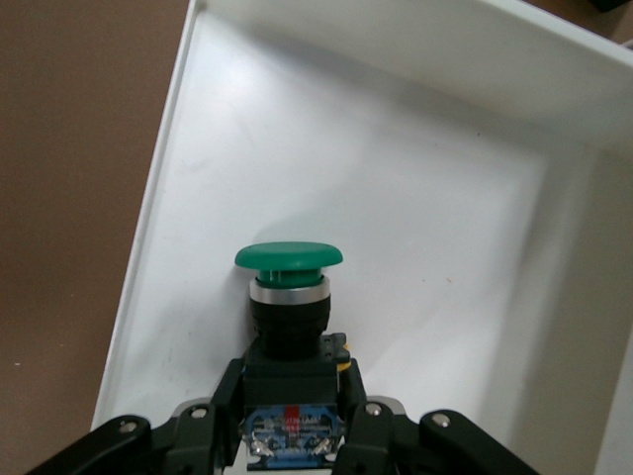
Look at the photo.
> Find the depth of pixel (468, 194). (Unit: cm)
17.5 cm
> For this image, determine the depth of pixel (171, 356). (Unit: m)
0.151 m
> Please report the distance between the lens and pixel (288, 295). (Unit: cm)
13.5 cm
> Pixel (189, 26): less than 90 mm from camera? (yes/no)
no
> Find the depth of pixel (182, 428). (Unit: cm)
10.8 cm
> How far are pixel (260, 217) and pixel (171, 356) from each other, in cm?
6.5 cm
